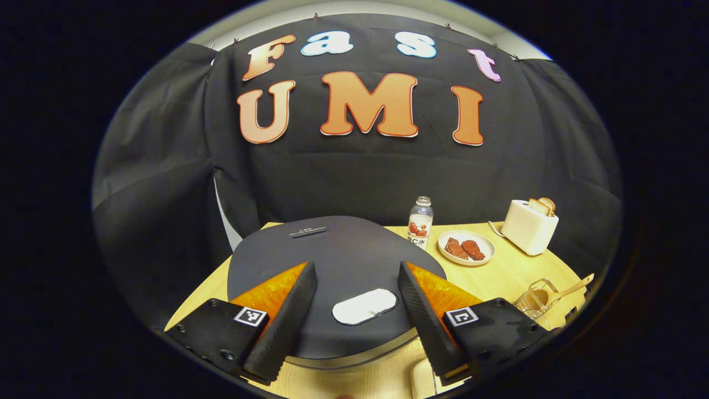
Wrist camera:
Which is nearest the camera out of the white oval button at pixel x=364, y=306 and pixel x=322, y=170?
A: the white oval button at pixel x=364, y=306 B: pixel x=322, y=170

A: the white oval button at pixel x=364, y=306

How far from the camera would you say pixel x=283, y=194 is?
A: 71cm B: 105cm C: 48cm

A: 71cm

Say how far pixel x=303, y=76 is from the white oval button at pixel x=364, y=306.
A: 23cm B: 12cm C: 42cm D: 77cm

D: 77cm

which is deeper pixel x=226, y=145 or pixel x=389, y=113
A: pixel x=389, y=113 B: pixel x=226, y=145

B: pixel x=226, y=145

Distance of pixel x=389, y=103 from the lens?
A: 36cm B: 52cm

B: 52cm

